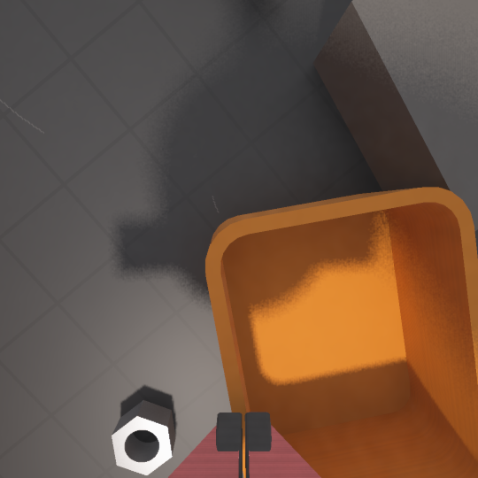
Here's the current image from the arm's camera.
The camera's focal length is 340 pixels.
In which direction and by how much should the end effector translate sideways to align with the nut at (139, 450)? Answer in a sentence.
With respect to the gripper tips, the lateral displacement of the nut at (139, 450) is 50 mm to the left.
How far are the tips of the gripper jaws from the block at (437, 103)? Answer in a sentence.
Measured at the fingertips, my distance to the block at (437, 103) is 126 mm.
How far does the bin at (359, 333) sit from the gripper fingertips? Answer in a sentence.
The straight-line distance between the gripper tips and the bin at (359, 333) is 85 mm.
